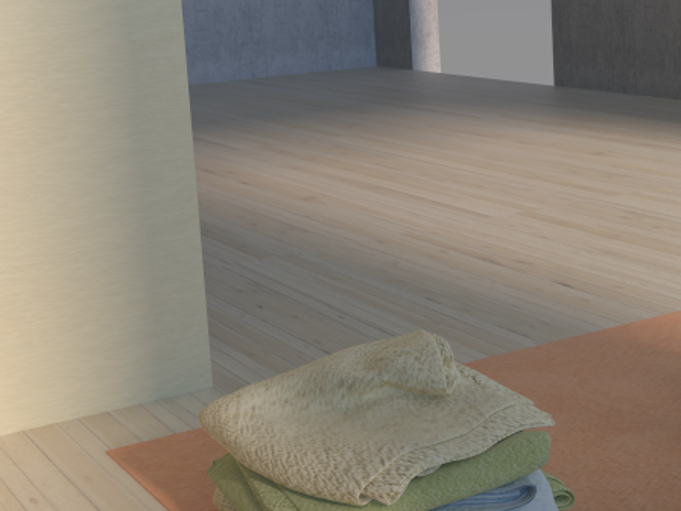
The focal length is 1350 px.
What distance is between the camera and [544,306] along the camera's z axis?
2.78m

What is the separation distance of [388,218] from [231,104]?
3.14 metres

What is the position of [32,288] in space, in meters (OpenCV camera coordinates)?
(-0.49, 0.05, 2.26)

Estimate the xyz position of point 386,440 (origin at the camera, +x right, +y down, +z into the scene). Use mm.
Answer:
(57, 220, 1632)

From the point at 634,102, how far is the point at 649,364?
3743mm

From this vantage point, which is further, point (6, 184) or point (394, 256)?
point (394, 256)

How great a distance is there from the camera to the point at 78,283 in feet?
7.51

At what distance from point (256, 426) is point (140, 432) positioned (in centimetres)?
54

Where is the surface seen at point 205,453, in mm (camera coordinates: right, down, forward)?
(-202, 301, 2114)

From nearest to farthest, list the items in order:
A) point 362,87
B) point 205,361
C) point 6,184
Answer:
point 6,184, point 205,361, point 362,87

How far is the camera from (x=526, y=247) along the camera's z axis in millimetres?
3312

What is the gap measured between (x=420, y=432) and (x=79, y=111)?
0.90 m

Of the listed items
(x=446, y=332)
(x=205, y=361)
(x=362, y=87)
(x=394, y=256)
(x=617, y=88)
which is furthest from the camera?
(x=362, y=87)

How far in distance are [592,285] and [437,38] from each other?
531 cm

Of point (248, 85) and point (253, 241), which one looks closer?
point (253, 241)

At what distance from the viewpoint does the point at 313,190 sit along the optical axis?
4264 millimetres

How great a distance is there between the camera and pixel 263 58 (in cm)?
806

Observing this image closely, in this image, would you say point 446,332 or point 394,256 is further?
point 394,256

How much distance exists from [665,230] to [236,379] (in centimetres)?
140

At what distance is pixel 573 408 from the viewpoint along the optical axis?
217cm

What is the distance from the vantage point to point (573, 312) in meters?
2.72

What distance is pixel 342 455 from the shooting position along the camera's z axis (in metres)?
1.62

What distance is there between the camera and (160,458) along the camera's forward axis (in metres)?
2.11
